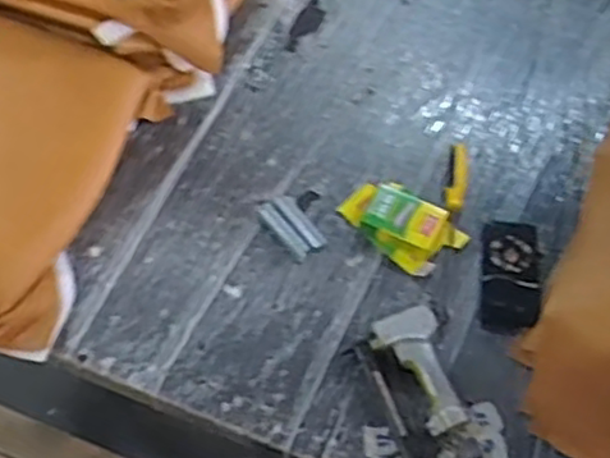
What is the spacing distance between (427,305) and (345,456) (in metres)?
0.224

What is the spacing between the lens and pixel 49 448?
167.2 centimetres

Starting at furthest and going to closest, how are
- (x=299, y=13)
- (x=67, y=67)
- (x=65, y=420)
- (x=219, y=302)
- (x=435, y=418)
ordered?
(x=65, y=420), (x=299, y=13), (x=67, y=67), (x=219, y=302), (x=435, y=418)

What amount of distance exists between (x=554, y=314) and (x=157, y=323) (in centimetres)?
51.9

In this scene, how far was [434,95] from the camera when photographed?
1316 millimetres

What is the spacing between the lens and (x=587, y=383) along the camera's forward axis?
0.936 metres

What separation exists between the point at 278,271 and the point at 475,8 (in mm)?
617

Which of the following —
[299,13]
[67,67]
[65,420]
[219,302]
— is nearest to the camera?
[219,302]

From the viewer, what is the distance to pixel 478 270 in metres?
1.138

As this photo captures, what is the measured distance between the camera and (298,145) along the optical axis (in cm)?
125.5

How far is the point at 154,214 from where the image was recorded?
1179 mm

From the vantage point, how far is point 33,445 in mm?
1675

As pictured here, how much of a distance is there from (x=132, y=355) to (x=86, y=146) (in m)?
0.357

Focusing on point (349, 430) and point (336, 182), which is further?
point (336, 182)

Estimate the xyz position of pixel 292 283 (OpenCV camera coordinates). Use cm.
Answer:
(-1.8, 7.7, 113.7)

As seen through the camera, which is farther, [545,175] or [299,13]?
[299,13]

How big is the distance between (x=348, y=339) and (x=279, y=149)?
0.334 metres

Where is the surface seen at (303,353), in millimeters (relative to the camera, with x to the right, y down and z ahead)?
(-2, 167, 1085)

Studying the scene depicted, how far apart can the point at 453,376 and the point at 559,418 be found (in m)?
0.157

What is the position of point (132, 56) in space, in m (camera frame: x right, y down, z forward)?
(-0.268, -0.268, 1.258)

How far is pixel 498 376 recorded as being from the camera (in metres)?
1.068

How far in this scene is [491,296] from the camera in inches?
44.05

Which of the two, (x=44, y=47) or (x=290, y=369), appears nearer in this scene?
(x=290, y=369)
